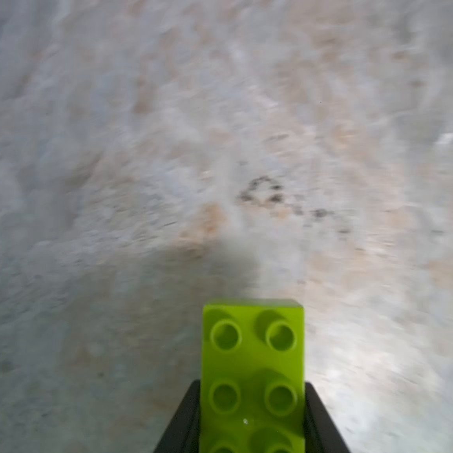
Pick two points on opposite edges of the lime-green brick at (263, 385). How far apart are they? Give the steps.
Real size ≈ 3.1 cm
Opposite edges: (201, 385), (304, 385)
Size in pixels = 304 − 201 = 103 px
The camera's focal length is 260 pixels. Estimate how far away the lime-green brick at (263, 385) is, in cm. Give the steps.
Depth = focal length × real size / size in pixels = 260 × 3.1 / 103 = 7.8 cm
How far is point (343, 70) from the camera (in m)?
0.138
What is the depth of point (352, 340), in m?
0.126
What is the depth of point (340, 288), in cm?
12.7
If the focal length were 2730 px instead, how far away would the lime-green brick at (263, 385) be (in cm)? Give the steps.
Depth = focal length × real size / size in pixels = 2730 × 3.1 / 103 = 82.2 cm
